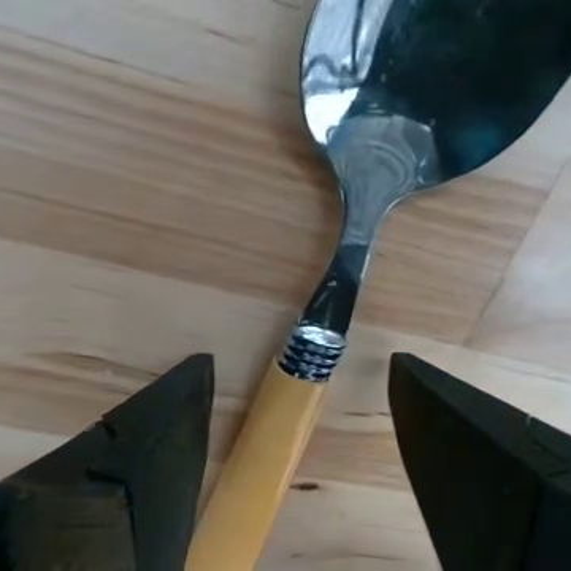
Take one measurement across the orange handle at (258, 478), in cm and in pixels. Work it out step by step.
True size ≈ 1.5 cm
Endpoints: (224, 463), (286, 490)
Size in the image = √((286 − 224)² + (490 − 463)²) = 68 px
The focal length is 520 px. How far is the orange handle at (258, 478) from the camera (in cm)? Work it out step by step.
Distance = focal length × true size ÷ size in the image = 520 × 1.5 ÷ 68 = 11.5 cm
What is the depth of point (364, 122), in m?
0.082
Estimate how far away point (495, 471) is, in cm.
6.7
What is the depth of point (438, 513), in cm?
8.4
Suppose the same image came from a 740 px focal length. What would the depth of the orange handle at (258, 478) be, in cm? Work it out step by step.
Distance = focal length × true size ÷ size in the image = 740 × 1.5 ÷ 68 = 16.3 cm
